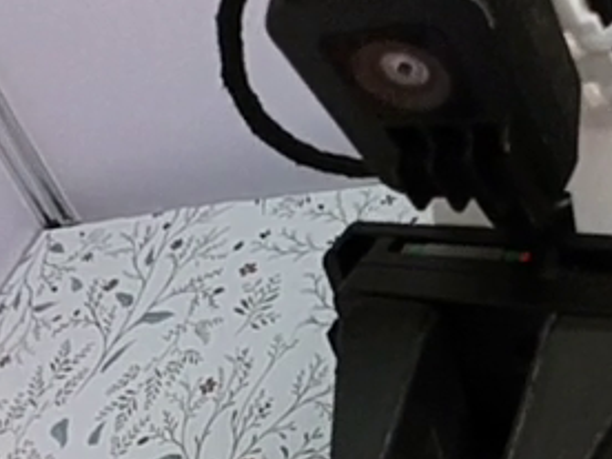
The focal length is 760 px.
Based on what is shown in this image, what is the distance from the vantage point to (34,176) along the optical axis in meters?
0.870

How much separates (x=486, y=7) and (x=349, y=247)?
9.7 centimetres

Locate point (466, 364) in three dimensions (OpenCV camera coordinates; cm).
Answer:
(3.3, 2.8, 15.2)

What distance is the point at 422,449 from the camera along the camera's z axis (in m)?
0.140

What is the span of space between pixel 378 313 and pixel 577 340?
4.2cm

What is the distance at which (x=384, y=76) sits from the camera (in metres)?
0.106

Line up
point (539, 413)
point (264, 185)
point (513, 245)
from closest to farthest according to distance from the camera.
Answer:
point (539, 413)
point (513, 245)
point (264, 185)

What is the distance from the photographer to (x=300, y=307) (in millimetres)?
587

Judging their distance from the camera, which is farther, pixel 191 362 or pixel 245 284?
pixel 245 284

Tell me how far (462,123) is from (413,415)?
2.28 inches

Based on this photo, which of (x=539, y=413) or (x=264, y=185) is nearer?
(x=539, y=413)

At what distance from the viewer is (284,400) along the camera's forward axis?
0.517 meters

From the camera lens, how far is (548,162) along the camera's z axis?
0.360 ft

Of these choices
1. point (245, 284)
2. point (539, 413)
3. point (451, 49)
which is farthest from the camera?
point (245, 284)

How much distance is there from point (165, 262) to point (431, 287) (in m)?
0.577

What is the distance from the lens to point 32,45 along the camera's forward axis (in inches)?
30.23

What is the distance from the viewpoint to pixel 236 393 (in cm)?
53.7

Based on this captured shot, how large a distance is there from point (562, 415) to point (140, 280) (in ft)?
2.015

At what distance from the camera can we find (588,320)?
125 millimetres

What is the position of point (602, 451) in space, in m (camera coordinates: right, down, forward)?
(0.048, 0.036, 0.113)

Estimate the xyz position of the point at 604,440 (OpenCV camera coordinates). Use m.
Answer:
(0.048, 0.034, 0.112)

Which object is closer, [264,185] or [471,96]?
[471,96]

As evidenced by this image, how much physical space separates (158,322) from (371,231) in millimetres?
489
